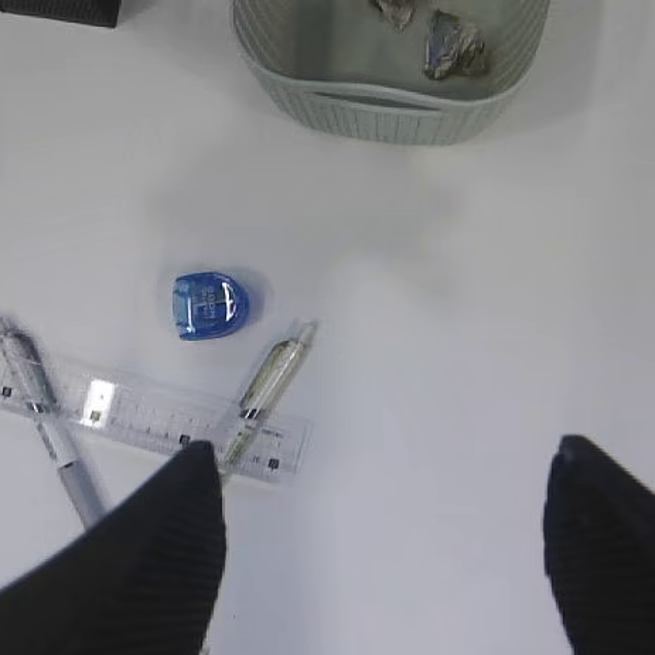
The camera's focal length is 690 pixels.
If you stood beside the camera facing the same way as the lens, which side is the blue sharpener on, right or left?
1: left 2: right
1
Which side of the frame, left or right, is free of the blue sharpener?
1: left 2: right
2
